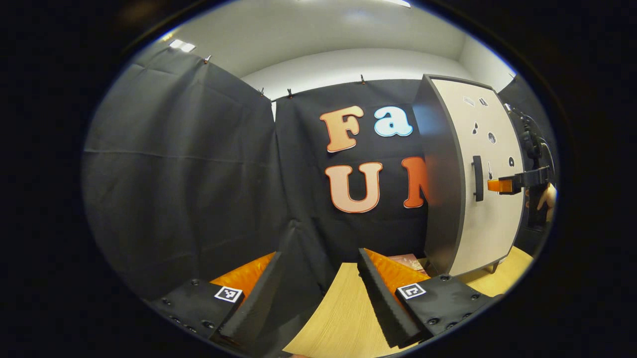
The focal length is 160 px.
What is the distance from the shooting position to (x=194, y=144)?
18.45 inches

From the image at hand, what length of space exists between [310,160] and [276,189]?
1.000 ft

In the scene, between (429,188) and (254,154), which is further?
(254,154)

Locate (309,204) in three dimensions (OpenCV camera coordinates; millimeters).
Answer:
(-51, 169, 1007)

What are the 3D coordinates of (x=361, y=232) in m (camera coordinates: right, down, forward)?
(0.267, 0.358, 0.900)

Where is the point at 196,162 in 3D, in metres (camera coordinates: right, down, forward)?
(-0.458, -0.080, 0.474)

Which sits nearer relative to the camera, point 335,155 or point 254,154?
point 254,154

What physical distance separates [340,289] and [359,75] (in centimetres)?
157.4

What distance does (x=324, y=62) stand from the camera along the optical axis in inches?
54.09

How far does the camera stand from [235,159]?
674 millimetres

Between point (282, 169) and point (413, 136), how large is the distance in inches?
33.36

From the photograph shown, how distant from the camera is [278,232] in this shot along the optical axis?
861 mm

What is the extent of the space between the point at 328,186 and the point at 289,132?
0.494m

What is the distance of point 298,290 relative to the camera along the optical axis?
0.833 m

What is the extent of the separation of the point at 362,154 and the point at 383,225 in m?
0.489

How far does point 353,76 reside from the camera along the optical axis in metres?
0.962

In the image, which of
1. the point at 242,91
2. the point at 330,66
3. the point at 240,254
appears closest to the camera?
the point at 240,254

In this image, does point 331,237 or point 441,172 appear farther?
point 331,237

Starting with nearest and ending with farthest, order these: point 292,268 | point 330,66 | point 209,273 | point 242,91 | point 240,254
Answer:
point 209,273
point 240,254
point 242,91
point 292,268
point 330,66

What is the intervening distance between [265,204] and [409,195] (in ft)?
2.613

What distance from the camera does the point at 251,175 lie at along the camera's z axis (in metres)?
0.762

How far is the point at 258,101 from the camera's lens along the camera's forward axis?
2.889 ft

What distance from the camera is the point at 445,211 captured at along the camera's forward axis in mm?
450
